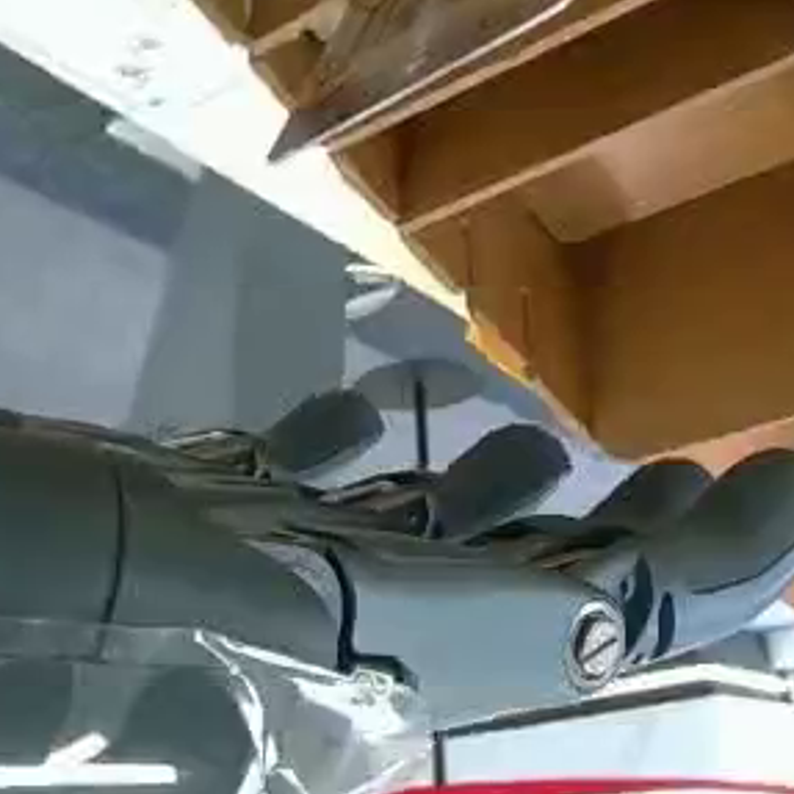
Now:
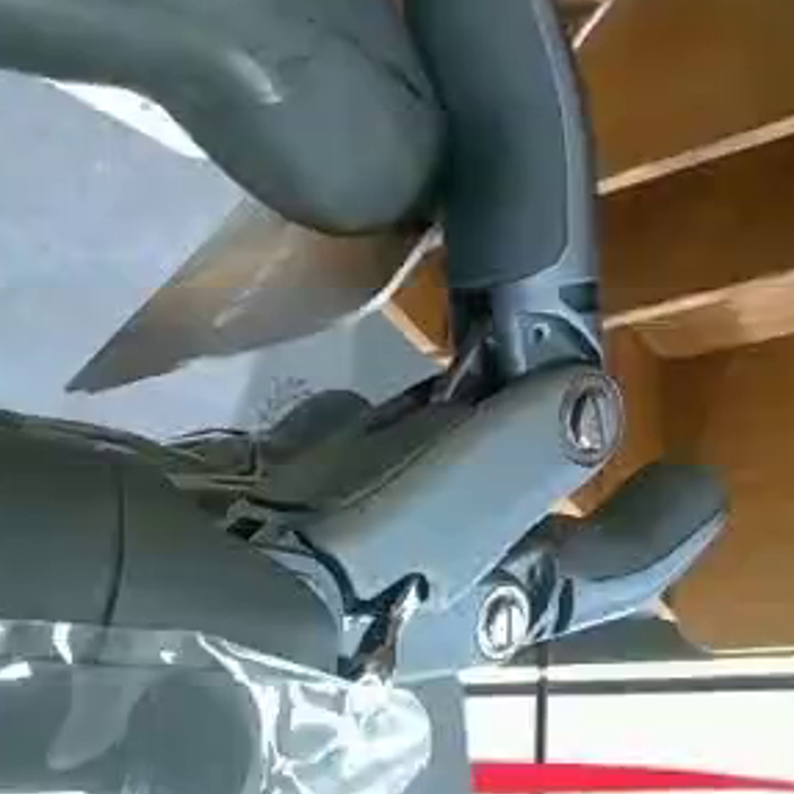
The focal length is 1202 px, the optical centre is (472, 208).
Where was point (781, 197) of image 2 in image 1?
[659, 59]
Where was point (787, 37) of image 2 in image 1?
out of view
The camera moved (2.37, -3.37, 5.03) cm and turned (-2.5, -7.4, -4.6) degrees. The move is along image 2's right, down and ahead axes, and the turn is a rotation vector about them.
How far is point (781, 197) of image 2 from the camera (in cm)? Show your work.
Same point in image 1: (659, 59)
Lens distortion: small
Corrected for the turn = (659, 59) rotated by (2.5, 7.4, 4.6) degrees = (838, 23)
Disparity in y = 23 - 197 = -174 px
Pixels from centre = 23 - 208 = -185 px
Depth = (focal length * move down - pixels from centre * move ahead) / disparity = (1202 * (-3.37) - (-185) * 5.03) / (-174) = (-4050.74 - (-930.55)) / (-174) = -3120.19 / (-174) = 17.9 cm
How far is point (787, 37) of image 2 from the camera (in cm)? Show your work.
Same point in image 1: out of view, so can't triangulate
Estimated depth ≈ 15.8 cm
